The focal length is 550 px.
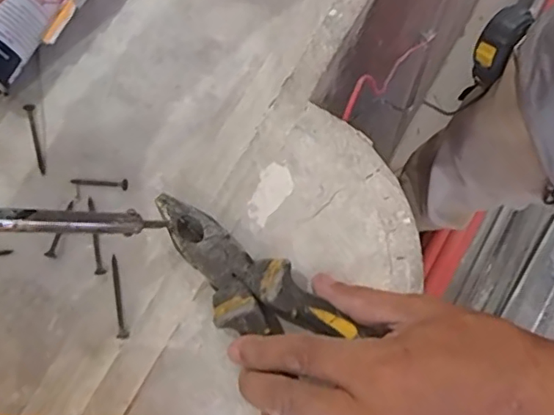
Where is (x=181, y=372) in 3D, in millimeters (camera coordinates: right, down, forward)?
(-52, 90, 301)

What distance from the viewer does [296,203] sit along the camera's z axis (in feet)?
1.069

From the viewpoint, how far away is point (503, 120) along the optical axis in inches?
20.47

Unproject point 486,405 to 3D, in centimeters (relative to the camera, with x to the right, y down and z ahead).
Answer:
(8.6, 8.1, 22.7)

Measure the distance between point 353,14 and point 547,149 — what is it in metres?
0.241

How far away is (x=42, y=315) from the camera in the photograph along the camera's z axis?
1.042 feet

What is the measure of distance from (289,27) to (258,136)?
7.9cm

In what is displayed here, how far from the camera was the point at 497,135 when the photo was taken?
530mm

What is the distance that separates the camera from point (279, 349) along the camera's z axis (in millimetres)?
260

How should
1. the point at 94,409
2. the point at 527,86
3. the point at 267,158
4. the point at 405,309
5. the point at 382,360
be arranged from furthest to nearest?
the point at 527,86, the point at 267,158, the point at 94,409, the point at 405,309, the point at 382,360

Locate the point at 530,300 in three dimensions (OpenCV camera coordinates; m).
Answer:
(0.463, 0.169, 1.014)

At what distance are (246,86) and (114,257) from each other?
0.134 m

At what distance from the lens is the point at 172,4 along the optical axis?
1.218 feet

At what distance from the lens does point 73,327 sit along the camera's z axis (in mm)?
314

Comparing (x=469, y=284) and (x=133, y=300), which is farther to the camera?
(x=469, y=284)

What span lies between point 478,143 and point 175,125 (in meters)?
0.338

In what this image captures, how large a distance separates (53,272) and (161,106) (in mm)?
121

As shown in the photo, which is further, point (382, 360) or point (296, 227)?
point (296, 227)

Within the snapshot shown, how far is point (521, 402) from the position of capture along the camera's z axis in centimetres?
22.7

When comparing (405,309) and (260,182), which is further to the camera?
(260,182)

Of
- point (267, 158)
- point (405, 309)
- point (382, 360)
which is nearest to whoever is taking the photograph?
point (382, 360)

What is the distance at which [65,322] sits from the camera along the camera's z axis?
31.5 cm

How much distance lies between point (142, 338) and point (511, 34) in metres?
0.417
